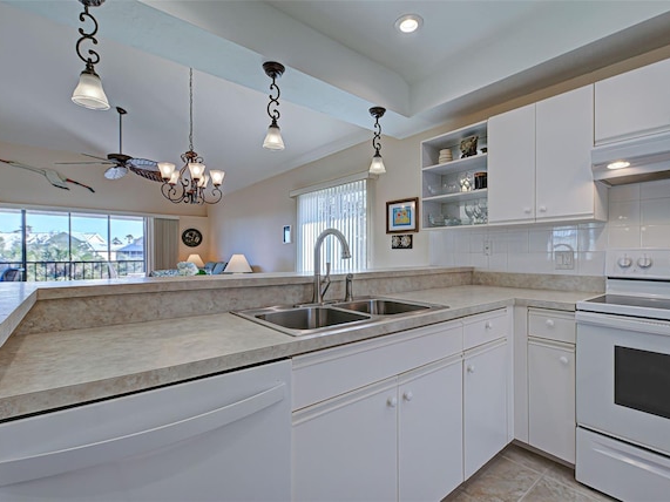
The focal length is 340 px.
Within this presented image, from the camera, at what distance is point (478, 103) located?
253 centimetres

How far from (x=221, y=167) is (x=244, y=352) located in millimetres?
6013

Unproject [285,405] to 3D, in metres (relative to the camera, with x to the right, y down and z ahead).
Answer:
(-0.14, 0.45, 0.98)

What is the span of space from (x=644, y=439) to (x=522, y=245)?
1.34m

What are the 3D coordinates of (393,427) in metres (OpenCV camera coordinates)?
(0.22, 0.67, 1.26)

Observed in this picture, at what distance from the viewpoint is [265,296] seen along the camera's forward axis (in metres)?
1.60

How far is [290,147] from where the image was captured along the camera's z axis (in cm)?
484

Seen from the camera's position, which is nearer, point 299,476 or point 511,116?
point 299,476

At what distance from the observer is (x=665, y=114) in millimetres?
1523

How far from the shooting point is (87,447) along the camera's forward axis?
2.25 ft

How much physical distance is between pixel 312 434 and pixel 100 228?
804 cm

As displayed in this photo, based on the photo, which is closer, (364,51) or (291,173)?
(364,51)

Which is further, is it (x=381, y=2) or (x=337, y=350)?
(x=381, y=2)

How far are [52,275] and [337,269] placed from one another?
6.23 m

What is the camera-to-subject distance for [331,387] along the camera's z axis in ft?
3.58

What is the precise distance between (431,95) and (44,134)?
22.0ft

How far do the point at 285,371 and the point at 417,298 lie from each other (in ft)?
3.72

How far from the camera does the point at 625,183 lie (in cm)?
190

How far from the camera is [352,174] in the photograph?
4.04 metres

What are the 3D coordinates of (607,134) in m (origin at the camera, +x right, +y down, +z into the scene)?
(1.43, -0.61, 1.70)

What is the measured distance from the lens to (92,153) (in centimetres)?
685

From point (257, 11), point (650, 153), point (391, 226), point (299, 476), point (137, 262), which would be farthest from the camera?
point (137, 262)

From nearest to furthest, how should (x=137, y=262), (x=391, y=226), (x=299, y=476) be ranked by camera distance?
(x=299, y=476) < (x=391, y=226) < (x=137, y=262)
